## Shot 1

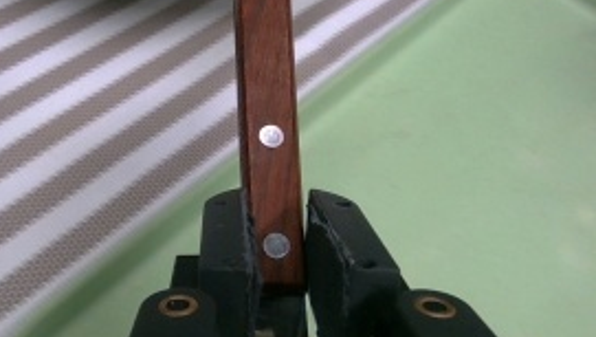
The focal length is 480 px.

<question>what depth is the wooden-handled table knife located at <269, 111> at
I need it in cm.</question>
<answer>10.3 centimetres</answer>
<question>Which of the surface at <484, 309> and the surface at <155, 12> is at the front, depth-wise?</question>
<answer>the surface at <484, 309></answer>
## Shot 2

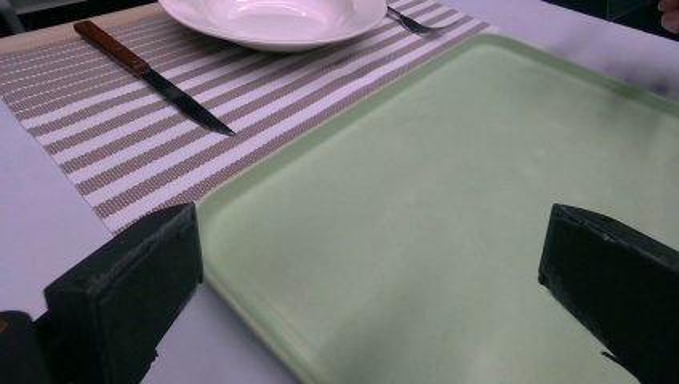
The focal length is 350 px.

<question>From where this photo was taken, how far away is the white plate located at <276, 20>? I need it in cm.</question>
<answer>35.5 centimetres</answer>
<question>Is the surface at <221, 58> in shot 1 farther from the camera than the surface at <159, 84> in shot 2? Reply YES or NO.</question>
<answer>NO</answer>
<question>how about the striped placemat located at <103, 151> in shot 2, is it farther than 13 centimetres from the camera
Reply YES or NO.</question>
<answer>YES</answer>
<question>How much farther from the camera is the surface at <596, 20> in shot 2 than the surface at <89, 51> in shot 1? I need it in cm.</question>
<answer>23.1 centimetres</answer>
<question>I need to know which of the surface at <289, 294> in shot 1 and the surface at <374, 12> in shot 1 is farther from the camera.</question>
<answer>the surface at <374, 12> in shot 1</answer>
